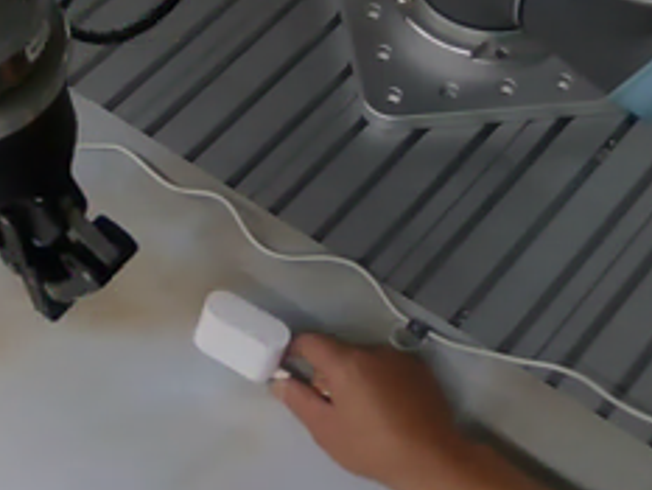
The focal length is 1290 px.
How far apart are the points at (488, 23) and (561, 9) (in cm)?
9.5
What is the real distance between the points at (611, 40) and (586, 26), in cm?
2.1
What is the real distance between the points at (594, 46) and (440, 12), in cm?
15.1
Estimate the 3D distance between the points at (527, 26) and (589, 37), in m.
0.062
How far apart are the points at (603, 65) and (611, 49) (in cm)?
1.8
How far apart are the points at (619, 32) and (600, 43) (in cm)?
2.1
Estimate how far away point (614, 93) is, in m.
0.909
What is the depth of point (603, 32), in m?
0.874
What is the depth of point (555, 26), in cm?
91.1
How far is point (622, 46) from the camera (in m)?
0.873
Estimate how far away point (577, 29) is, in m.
0.894
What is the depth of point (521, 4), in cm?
92.5
